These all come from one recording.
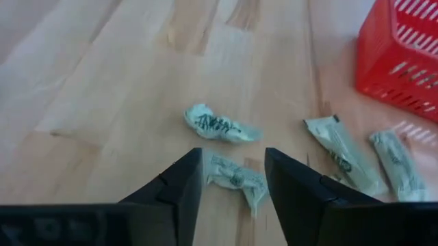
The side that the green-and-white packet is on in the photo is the right.
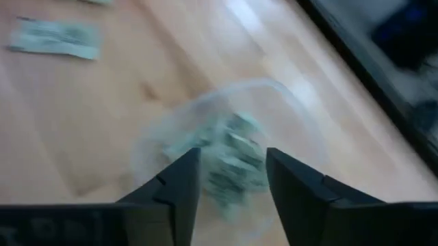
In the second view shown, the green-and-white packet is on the left.
